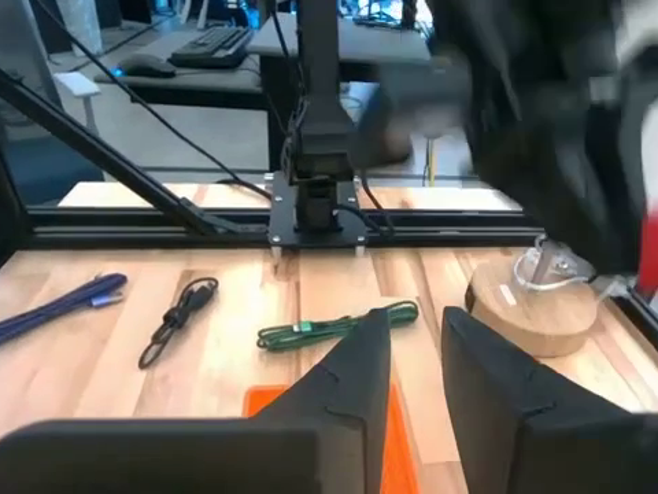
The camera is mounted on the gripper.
Seen from the camera, the orange basket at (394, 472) lies at a depth of 30.8 cm.
To bring the jaws onto the orange basket vertically in the wrist view, the gripper should travel 19.8 cm down.
